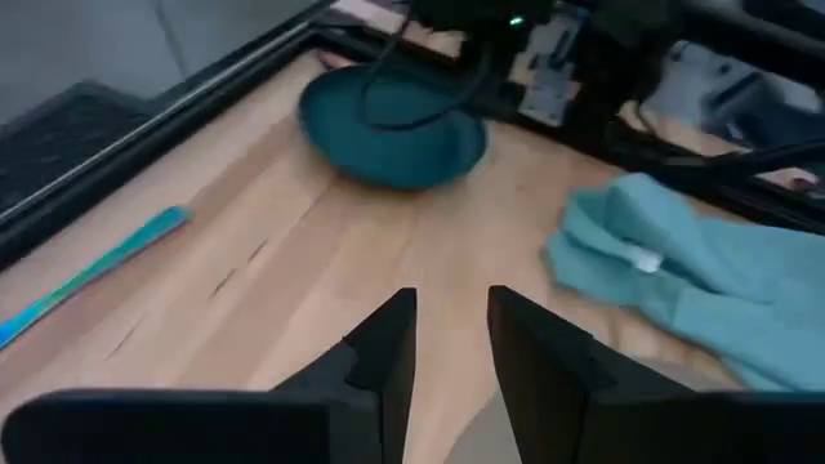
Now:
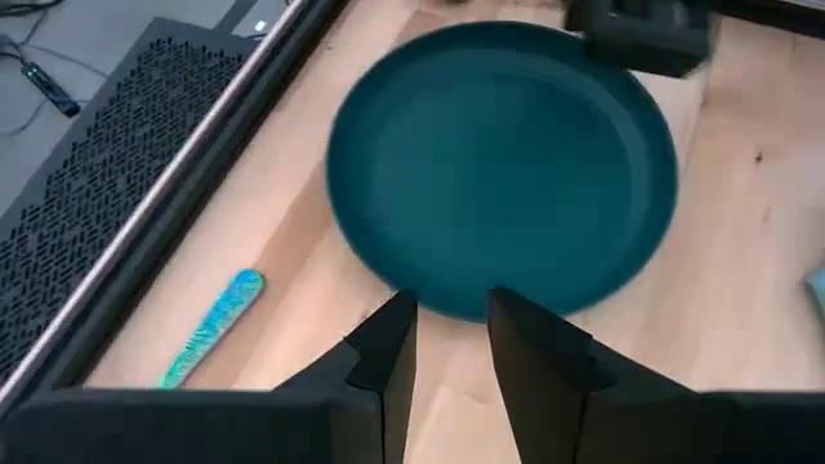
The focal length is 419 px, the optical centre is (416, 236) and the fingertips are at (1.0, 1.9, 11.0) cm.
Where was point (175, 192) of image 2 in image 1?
[117, 156]
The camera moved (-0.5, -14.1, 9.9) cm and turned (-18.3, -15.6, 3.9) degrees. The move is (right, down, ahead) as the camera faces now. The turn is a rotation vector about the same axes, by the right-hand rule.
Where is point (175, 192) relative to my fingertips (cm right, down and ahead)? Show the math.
Match in image 1: (117, 156)
Lens distortion: small
With the camera's turn undone = (117, 156) rotated by (18.3, 15.6, -3.9) degrees = (235, 43)
Disparity in y = 43 - 192 = -149 px
Pixels from centre = 43 - 236 = -193 px
Depth = (focal length × move down - pixels from centre × move ahead) / disparity = (419 × (-14.1) - (-193) × 9.9) / (-149) = (-5907.9 - (-1910.7)) / (-149) = -3997.2 / (-149) = 26.8 cm
Right of the camera = (x - centre x) × depth / focal length = (175 - 416) × 26.8 / 419 = -15.4 cm
Down from the camera = (y - centre y) × depth / focal length = (192 - 236) × 26.8 / 419 = -2.8 cm
Offset = (right, down, depth) - fingertips = (-15.4, -2.8, 26.8) - (1.0, 1.9, 11.0) = (-16.4, -4.7, 15.8) cm
Between the fingers? no
